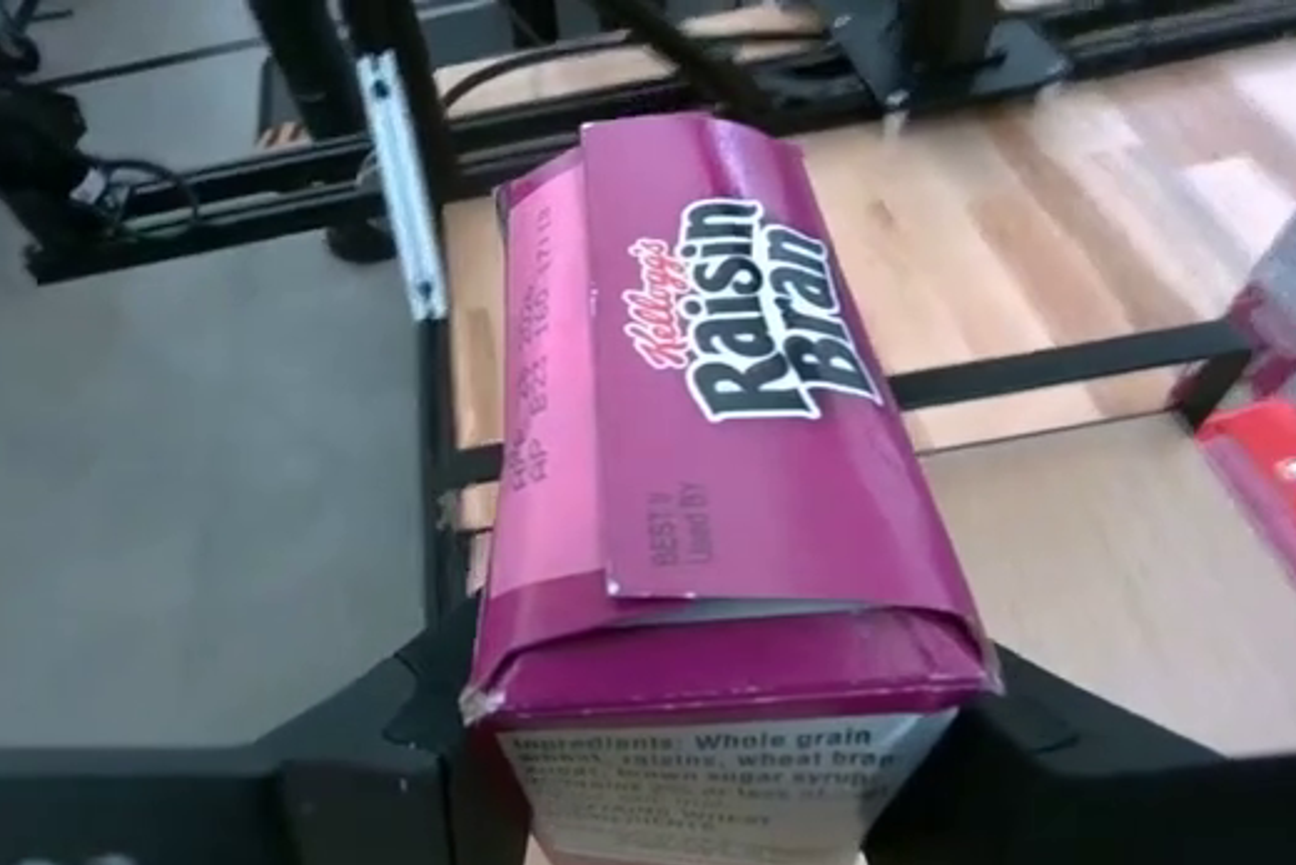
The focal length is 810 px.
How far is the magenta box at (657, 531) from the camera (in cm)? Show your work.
True size ≈ 4.3 cm
Opposite edges: (484, 599), (907, 434)
Size in the image = √((907 - 484)² + (599 - 434)²) = 454 px
Distance = focal length · true size / size in the image = 810 · 4.3 / 454 = 7.7 cm
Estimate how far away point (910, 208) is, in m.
0.499
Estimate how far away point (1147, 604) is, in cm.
18.6
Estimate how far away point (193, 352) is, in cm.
179.6
